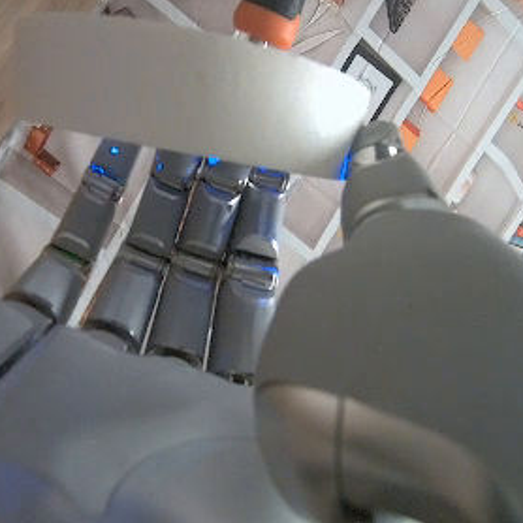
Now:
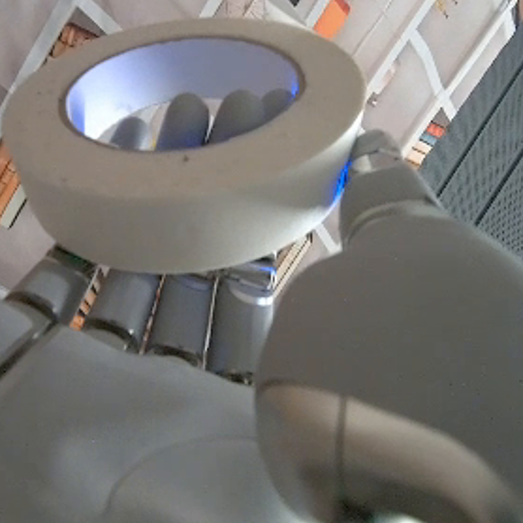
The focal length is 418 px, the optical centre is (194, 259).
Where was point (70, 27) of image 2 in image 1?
hidden
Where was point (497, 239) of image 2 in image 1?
out of view
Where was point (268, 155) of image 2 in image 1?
hidden
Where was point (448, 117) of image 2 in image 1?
out of view
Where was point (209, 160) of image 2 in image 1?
hidden
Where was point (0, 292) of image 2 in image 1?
hidden
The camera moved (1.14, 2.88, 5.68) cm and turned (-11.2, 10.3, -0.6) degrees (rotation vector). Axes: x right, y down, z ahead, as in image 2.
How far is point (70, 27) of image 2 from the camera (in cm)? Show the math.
In image 1: hidden, so can't triangulate
Depth ≈ 54.4 cm
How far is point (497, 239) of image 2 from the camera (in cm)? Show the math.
In image 1: out of view, so can't triangulate
Depth ≈ 137.7 cm
